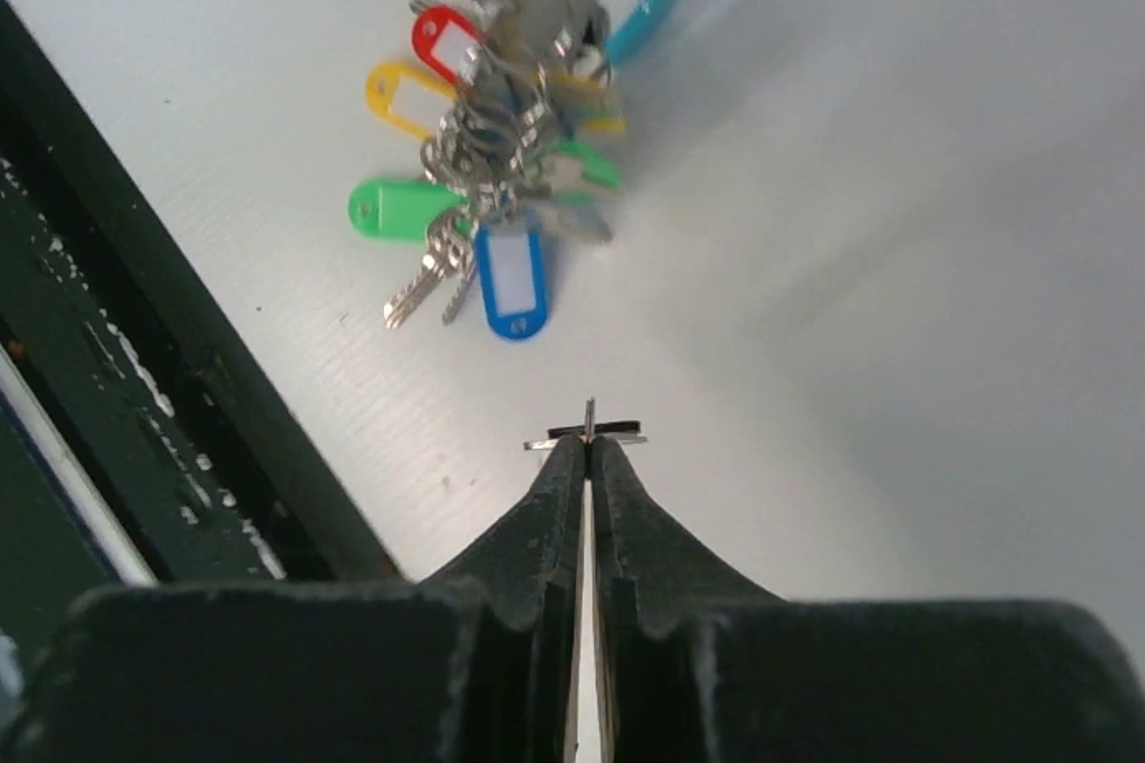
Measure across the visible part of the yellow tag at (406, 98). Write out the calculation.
Real span ≈ 2.3 cm
Endpoints: (394, 124), (421, 69)
Span in the image = √((421 - 394)² + (124 - 69)²) = 61 px
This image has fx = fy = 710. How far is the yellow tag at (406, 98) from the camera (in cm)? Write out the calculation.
Distance = focal length × real span / span in the image = 710 × 2.3 / 61 = 26.8 cm
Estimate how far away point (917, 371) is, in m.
0.24
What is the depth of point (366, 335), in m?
0.27
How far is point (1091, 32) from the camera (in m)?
0.24
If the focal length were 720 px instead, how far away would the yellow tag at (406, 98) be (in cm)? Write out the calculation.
Distance = focal length × real span / span in the image = 720 × 2.3 / 61 = 27.1 cm
